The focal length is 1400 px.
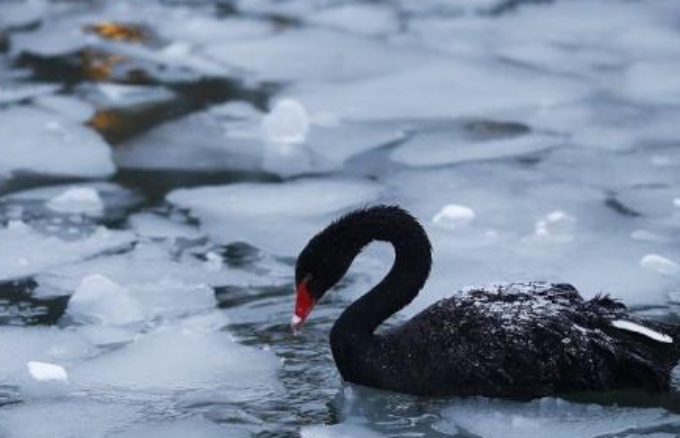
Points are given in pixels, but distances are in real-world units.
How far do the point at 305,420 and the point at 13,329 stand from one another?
1.18 meters

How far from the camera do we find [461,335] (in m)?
4.12

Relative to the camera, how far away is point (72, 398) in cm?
412

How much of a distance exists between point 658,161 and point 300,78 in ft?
7.61

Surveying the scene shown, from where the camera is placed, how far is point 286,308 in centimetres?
481

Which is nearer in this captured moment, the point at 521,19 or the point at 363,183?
the point at 363,183

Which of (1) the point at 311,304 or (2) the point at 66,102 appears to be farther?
(2) the point at 66,102

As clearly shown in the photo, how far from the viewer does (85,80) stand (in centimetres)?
790

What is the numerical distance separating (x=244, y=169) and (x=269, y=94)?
127cm

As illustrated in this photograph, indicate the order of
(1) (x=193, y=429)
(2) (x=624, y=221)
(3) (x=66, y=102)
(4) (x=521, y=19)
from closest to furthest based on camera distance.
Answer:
(1) (x=193, y=429)
(2) (x=624, y=221)
(3) (x=66, y=102)
(4) (x=521, y=19)

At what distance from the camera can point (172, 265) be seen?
5213 mm

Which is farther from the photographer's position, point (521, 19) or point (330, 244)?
point (521, 19)

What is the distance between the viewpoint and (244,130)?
7016 mm

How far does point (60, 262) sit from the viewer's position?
525 centimetres

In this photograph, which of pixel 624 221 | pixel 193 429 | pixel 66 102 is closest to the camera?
pixel 193 429

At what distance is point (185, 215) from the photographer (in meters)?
5.79

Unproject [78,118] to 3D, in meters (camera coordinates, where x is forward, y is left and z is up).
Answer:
(7.19, 1.34, 0.52)

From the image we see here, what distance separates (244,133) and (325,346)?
260 centimetres

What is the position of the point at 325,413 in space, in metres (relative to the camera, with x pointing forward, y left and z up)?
(4.06, 0.04, -0.57)

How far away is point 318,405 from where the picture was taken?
4107mm

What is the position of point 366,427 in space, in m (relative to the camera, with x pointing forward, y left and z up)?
(3.95, -0.08, -0.59)

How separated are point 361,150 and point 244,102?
1.05 metres

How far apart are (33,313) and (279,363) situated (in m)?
0.95
